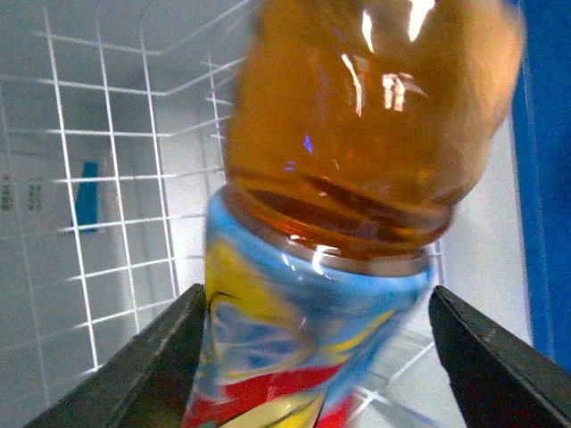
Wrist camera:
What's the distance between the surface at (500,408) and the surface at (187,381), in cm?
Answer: Roughly 7.1 centimeters in a straight line.
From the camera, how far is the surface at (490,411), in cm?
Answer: The camera is 7.6 centimeters from the surface at (490,411).
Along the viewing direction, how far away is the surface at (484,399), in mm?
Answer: Roughly 78 millimeters.
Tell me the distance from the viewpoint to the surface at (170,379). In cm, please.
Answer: I'd say 7.8 centimeters.
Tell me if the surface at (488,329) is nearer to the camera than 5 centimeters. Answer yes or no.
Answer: No.
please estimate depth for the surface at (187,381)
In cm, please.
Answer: The depth is 8.9 centimeters.
